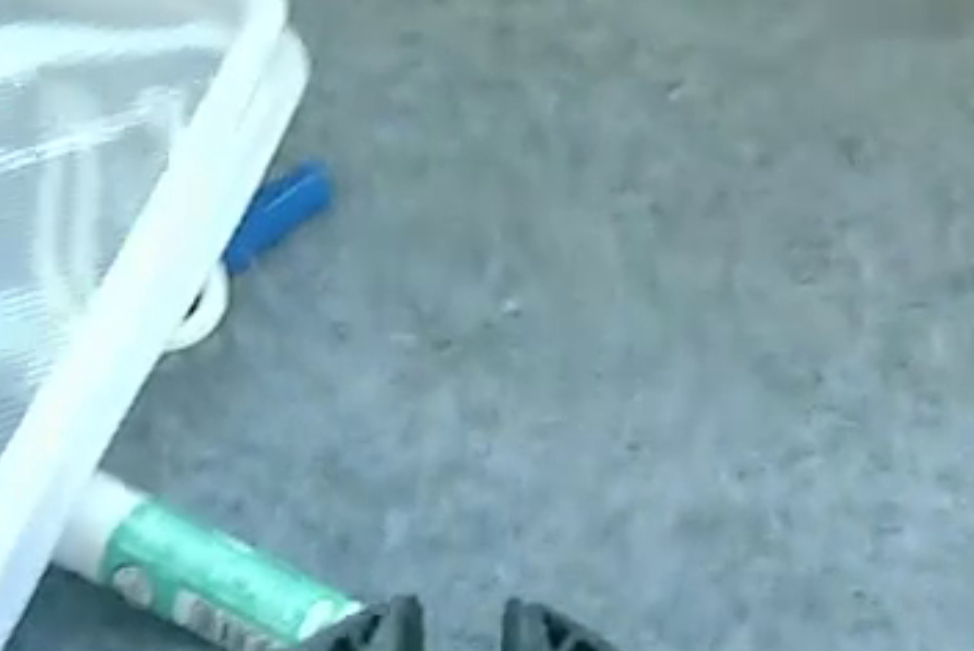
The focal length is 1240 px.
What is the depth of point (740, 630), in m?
0.26
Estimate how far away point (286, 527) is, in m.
0.27
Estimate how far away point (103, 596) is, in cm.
25.4
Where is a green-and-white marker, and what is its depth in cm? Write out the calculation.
Pixel: (175, 566)
Edges: (185, 624), (229, 534)
Apparent span = √((229 - 185)² + (624 - 534)²) = 100 px
Real span ≈ 1.9 cm
Depth = focal length × real span / apparent span = 1240 × 1.9 / 100 = 23.6 cm
